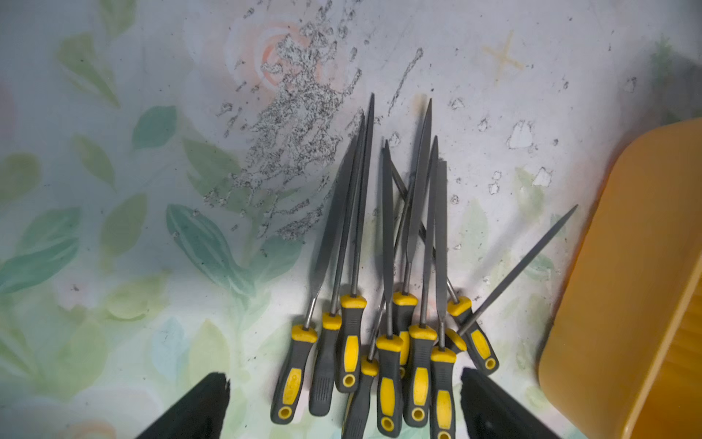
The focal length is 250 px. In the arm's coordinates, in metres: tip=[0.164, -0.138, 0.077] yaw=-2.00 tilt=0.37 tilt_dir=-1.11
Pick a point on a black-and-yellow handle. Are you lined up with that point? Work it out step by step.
Black-and-yellow handle: at (352, 304)
Spot straight below the gripper: (320, 295)
Gap right in the image ≈ 0.018 m
Gap up in the image ≈ -0.004 m
Image right, in the arm's axes = (cos(yaw), sin(yaw)) = (cos(-2.00), sin(-2.00)) = (-0.416, -0.909)
Image up, in the arm's axes = (-sin(yaw), cos(yaw)) = (0.909, -0.416)
Move = gap right × image right + gap up × image up = 0.018 × (-0.416, -0.909) + (-0.004) × (0.909, -0.416) = (-0.011, -0.015) m
Goal = tip + move = (0.164, -0.138) + (-0.011, -0.015) = (0.153, -0.153) m
Length of the move = √((-0.011)² + (-0.015)²) = 0.019 m
Lined up (within 0.02 m)? 0.019 < 0.02, so yes
